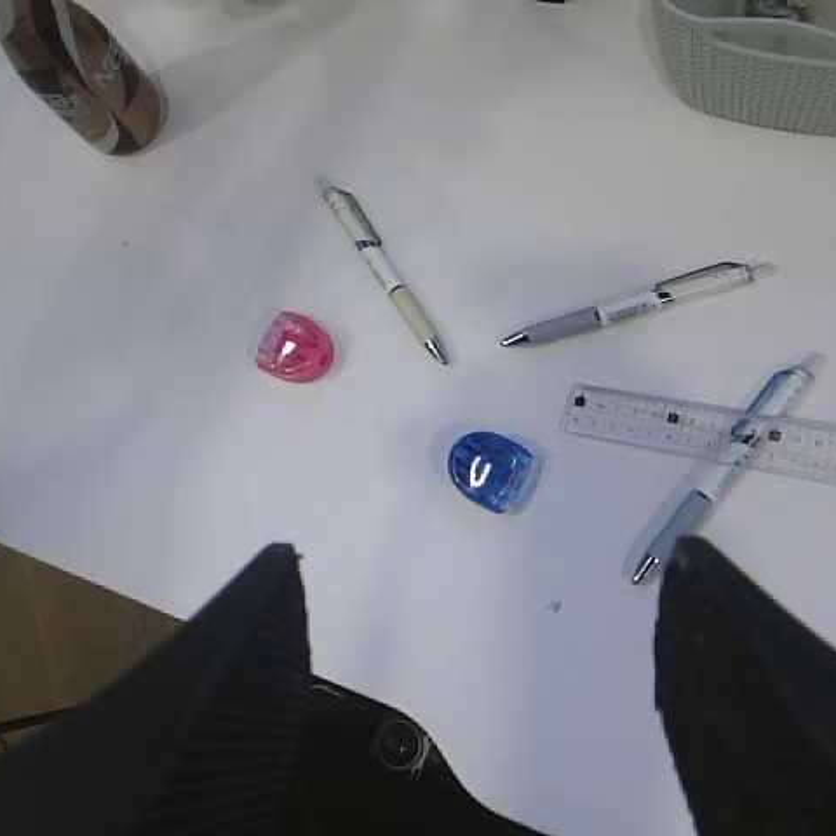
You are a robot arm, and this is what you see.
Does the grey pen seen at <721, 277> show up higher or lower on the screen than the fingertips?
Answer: Higher
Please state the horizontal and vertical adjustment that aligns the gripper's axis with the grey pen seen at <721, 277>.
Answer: 13.8 centimeters to the right / 6.3 centimeters down
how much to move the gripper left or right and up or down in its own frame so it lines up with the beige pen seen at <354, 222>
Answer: 6.5 centimeters to the left / 4.9 centimeters down
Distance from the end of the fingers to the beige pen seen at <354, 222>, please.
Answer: Approximately 41.4 centimeters
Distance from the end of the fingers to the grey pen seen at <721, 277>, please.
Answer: Approximately 36.9 centimeters
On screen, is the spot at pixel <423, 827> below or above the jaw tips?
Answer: Below
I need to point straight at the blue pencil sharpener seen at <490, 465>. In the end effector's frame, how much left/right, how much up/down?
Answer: 1.2 centimeters to the right / 14.4 centimeters down
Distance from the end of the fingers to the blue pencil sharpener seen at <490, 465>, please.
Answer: Approximately 31.5 centimeters
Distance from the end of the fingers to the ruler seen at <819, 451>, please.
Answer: Approximately 33.5 centimeters
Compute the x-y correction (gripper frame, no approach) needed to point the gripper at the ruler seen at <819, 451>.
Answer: 17.0 centimeters to the right / 12.7 centimeters down
